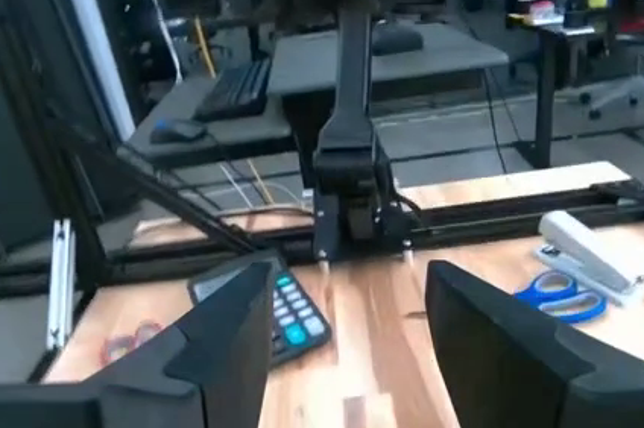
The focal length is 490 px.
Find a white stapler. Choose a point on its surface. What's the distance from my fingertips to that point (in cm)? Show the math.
Where the fingertips would meet: at (356, 279), depth ≈ 10.9 cm
White stapler: at (577, 255), depth ≈ 53.7 cm
Forward = object depth - fingertip depth = 53.7 - 10.9 = 42.8 cm
Right of the fingertips ≈ 28.5 cm
Down from the fingertips ≈ 4.8 cm
Total distance = √(forward² + right² + down²) = √(42.8² + 28.5² + 4.8²) = 51.6 cm
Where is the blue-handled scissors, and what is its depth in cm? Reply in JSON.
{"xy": [553, 295], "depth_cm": 50.8}
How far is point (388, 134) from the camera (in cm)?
342.1
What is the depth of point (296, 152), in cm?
98.8
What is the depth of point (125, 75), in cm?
352.8
